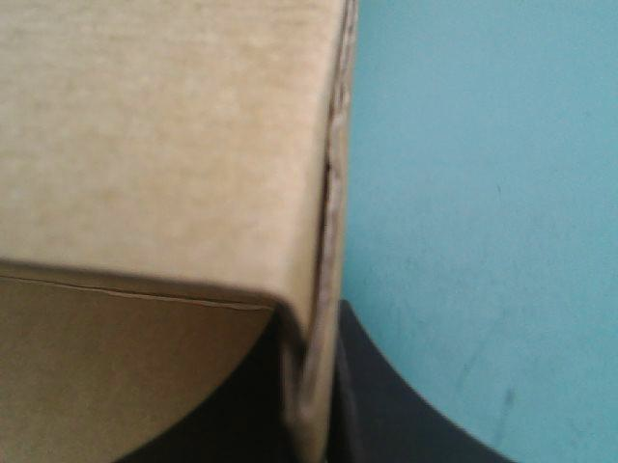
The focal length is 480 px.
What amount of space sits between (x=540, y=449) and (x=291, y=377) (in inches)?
11.36

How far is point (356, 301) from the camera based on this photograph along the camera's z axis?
33.3 centimetres

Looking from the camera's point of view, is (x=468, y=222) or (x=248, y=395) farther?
(x=468, y=222)

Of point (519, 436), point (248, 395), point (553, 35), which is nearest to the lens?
point (248, 395)

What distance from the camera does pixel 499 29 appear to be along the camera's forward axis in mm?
376

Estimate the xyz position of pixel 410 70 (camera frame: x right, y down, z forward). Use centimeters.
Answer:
(8.1, -10.9, 37.5)

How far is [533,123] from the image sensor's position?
0.352 m

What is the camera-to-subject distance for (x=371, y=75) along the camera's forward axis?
14.87 inches

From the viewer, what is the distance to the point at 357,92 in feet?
1.231

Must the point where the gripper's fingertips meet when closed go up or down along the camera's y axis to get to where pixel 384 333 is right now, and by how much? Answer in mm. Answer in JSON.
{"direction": "down", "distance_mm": 52}

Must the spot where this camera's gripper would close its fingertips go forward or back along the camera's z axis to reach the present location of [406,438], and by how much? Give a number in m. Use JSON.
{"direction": "back", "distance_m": 0.057}

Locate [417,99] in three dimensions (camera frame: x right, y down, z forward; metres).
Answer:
(0.084, -0.084, 0.367)

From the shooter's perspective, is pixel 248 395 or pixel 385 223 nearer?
pixel 248 395

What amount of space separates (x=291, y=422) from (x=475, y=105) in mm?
336

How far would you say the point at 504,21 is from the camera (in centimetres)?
37.8

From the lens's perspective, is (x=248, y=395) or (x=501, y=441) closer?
(x=248, y=395)

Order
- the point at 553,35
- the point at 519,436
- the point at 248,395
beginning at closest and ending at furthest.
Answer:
the point at 248,395 < the point at 519,436 < the point at 553,35

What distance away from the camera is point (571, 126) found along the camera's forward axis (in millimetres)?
348

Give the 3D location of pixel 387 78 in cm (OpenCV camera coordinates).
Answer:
(6.3, -10.3, 37.5)

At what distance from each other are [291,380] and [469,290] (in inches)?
10.64

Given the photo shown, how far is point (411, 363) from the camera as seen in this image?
12.58 inches

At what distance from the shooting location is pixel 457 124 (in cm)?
35.8

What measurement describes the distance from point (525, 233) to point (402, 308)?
0.328ft

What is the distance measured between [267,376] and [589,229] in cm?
31.6

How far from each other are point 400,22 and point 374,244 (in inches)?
7.26

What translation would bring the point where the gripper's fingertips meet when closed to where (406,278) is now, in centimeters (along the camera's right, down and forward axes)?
(6.7, 1.6, 21.1)

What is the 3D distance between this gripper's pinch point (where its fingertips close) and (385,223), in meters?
0.230
